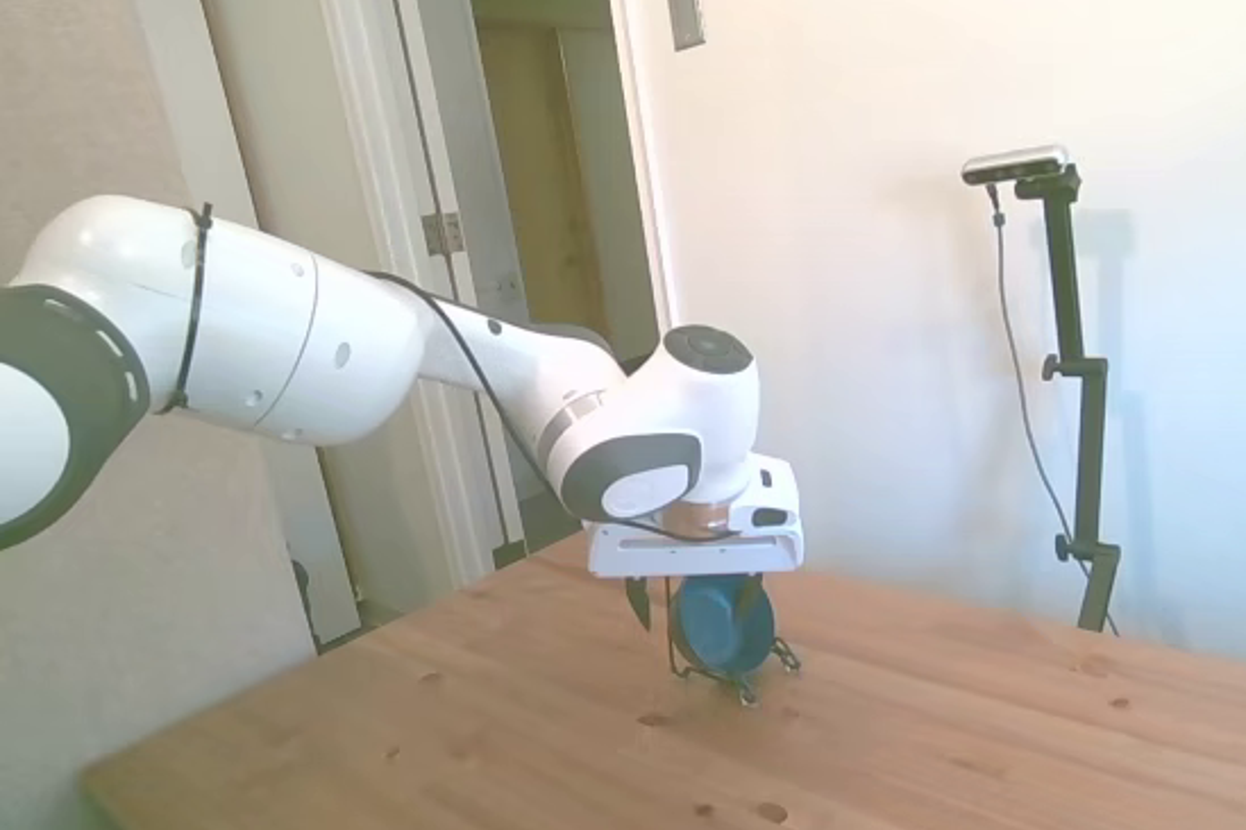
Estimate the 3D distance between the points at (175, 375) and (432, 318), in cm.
18.7
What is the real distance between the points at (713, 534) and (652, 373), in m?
0.17
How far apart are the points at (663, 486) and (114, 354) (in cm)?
36.1
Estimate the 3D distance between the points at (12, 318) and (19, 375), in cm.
2.6
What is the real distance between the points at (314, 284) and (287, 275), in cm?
2.0
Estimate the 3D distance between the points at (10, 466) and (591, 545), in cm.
48.3
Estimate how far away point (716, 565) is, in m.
0.82
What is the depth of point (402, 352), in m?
0.52
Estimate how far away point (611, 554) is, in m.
0.80
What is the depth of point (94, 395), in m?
0.37
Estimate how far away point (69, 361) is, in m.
0.36
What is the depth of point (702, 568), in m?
0.82
